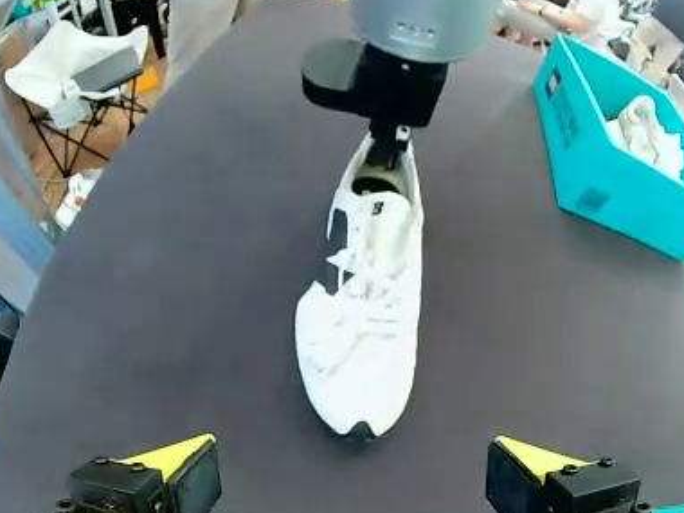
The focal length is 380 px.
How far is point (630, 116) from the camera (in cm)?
50.7
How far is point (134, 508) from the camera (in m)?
0.061
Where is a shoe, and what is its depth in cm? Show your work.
Location: (355, 323)
Edge pixels: (312, 284), (420, 293)
Apparent span = √((420 - 312)² + (293 - 284)²) = 108 px
True span ≈ 9.2 cm
Depth = focal length · true span / apparent span = 380 · 9.2 / 108 = 32.4 cm
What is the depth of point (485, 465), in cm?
32.9
